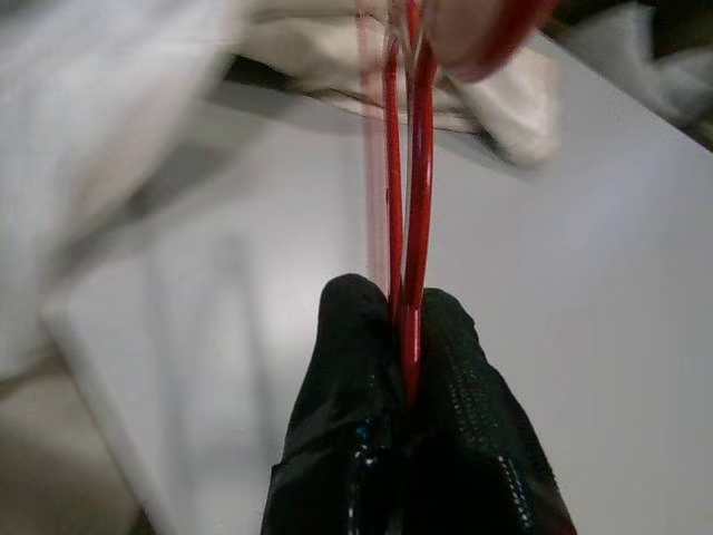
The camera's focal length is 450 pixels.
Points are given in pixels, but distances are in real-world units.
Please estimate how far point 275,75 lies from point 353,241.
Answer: 6.3 in
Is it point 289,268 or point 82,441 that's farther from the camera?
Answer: Point 289,268
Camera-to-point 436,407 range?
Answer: 2.4 in
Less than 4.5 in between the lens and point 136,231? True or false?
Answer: False
